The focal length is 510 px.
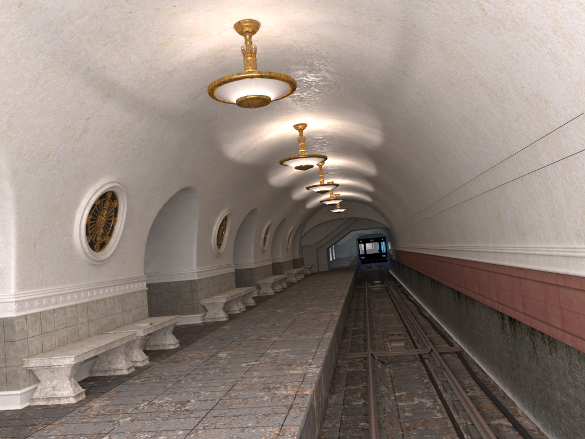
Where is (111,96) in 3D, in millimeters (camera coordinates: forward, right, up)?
(5932, -2117, 1441)

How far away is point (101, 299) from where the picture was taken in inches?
286

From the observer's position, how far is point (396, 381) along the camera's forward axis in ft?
30.5

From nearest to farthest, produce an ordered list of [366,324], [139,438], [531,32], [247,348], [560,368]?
[531,32], [139,438], [560,368], [247,348], [366,324]

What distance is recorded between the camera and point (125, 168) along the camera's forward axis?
730 cm

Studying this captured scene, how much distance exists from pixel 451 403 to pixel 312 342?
2206 mm

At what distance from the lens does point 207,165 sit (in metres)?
10.0

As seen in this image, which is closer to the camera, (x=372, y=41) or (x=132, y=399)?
(x=132, y=399)

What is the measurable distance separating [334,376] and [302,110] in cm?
505

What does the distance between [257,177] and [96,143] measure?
748 centimetres

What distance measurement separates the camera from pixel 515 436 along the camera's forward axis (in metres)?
6.03

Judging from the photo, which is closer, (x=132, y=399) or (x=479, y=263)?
(x=132, y=399)

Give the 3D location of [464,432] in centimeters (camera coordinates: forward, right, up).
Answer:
(629, 214, -265)

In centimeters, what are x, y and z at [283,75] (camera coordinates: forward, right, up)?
(538, -9, 153)

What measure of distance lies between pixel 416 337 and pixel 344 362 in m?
2.83

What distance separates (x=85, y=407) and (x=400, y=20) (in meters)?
5.00

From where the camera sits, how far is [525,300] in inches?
233

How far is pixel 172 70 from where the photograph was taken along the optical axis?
629cm

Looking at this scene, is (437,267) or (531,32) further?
(437,267)

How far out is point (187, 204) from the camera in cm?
1089

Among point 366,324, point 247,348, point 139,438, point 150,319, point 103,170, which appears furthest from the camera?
point 366,324

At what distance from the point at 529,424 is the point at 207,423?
429 centimetres

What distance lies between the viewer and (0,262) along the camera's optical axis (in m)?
5.51
